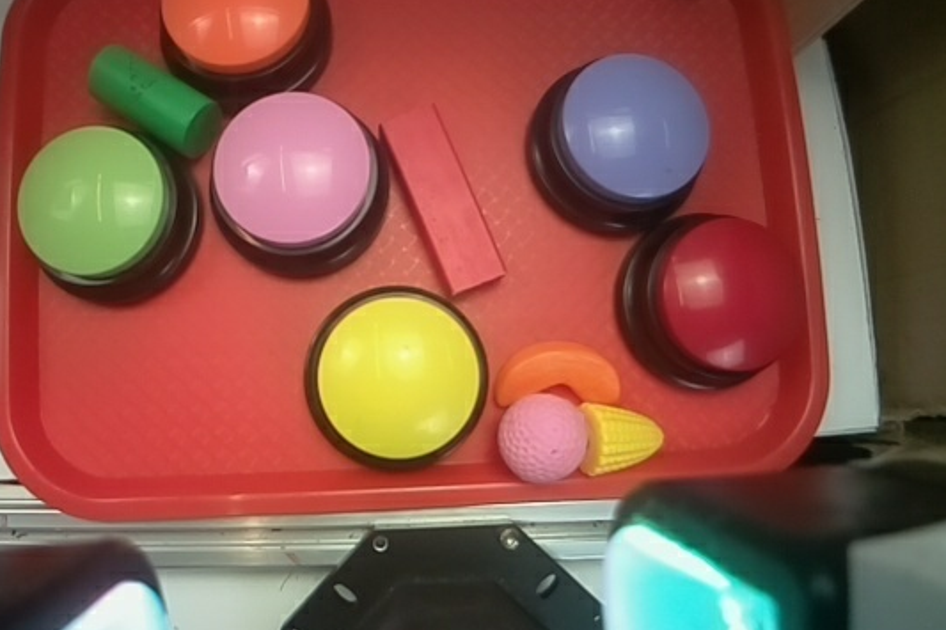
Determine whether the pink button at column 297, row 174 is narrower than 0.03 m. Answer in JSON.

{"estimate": false}

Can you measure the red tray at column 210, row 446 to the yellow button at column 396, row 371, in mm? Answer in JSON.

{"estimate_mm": 103}

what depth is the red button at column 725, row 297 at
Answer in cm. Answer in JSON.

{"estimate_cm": 26}

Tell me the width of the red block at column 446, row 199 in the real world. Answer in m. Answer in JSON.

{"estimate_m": 0.03}

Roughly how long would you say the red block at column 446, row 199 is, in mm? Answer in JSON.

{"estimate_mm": 90}

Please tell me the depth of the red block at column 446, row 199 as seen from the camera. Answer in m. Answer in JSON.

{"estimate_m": 0.28}

